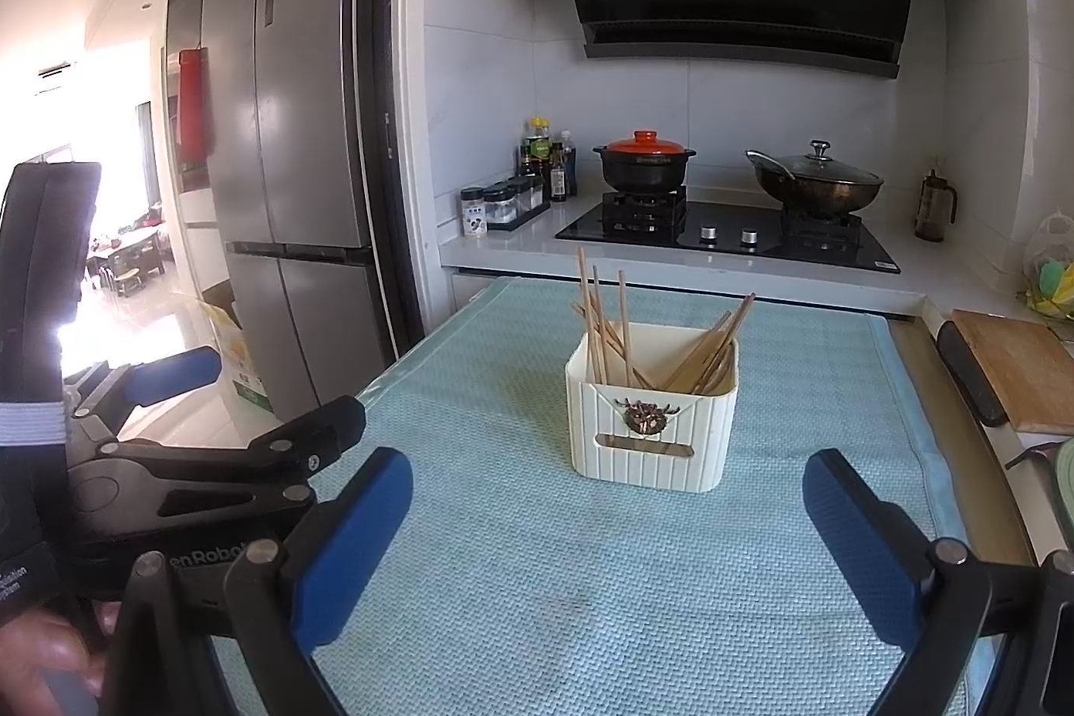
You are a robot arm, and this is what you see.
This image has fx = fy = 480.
the red-lidded black pot @ (x=641, y=163) width across = 0.20 metres
the light blue cloth @ (x=551, y=623) depth (from camera) = 0.32 metres
the stove @ (x=628, y=219) z-depth = 1.11 metres
camera-to-red-lidded black pot @ (x=641, y=163) distance = 1.06 metres
